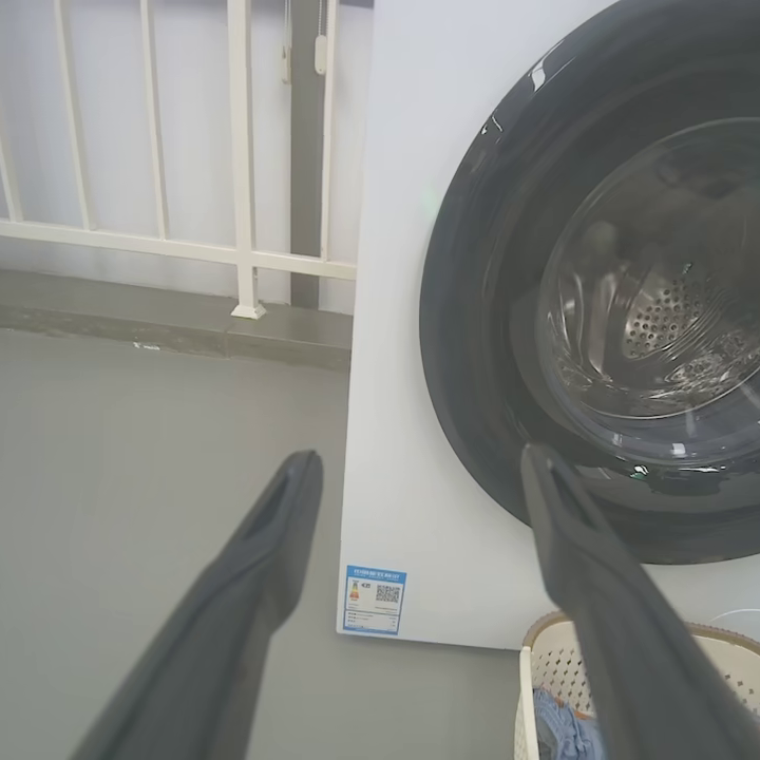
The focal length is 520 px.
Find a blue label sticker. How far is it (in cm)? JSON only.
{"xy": [374, 587], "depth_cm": 58.7}
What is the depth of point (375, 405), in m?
0.480
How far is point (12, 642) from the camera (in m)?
0.590
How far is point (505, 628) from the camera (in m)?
0.615
